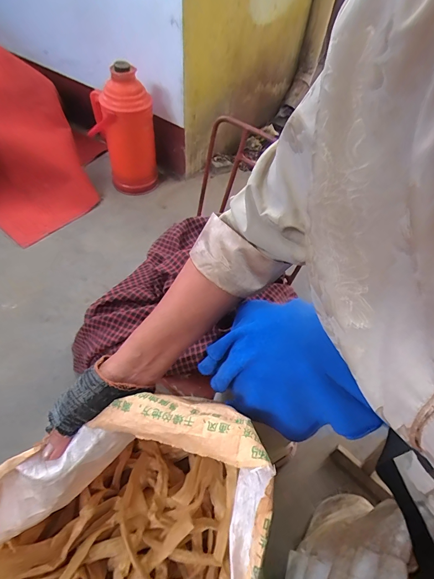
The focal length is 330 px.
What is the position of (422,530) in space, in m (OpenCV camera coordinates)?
(0.213, 0.249, 0.337)

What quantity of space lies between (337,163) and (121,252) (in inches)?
35.72

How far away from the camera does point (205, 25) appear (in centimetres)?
94.0

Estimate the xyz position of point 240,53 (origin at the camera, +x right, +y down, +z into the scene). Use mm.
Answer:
(85, -847, 1170)

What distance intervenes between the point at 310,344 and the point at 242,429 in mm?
114

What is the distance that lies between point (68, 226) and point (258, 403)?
2.932ft

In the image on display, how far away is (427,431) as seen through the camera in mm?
184

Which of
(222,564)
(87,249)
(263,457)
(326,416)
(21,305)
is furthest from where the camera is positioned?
(87,249)

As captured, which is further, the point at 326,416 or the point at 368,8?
the point at 326,416

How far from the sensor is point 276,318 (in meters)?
0.36

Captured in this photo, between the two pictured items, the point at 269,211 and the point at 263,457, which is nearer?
the point at 263,457

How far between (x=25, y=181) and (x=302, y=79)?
4.456 feet

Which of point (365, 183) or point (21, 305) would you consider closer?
point (365, 183)

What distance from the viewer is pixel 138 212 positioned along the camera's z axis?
115.0cm

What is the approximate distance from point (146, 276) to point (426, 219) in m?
0.51

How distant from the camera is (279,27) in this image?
51.59 inches

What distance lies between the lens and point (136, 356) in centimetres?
34.9

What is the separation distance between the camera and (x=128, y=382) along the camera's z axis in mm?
347

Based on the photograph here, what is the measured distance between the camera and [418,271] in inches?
6.62

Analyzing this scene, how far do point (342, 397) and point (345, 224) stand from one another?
0.683 ft

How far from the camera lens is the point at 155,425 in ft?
1.01

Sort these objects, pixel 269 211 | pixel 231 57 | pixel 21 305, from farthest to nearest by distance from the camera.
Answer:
pixel 231 57 → pixel 21 305 → pixel 269 211

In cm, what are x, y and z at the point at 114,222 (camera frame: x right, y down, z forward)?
(-34.7, -22.7, 109.9)
